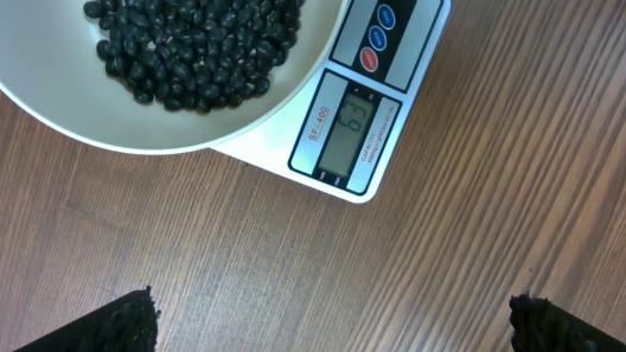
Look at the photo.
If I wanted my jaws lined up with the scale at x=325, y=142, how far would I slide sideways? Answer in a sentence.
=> Relative to the jaws, the side-to-side position of the scale at x=325, y=142 is 0.5 in to the left.
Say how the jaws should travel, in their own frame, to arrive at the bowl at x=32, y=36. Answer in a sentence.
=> In the end effector's own frame, reaching the bowl at x=32, y=36 takes a move of 5.9 in to the left, 2.1 in up and 4.9 in forward.
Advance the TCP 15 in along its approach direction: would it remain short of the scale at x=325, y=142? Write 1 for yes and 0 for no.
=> 0
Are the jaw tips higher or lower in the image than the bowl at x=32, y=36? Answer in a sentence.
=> The jaw tips are lower in the image.
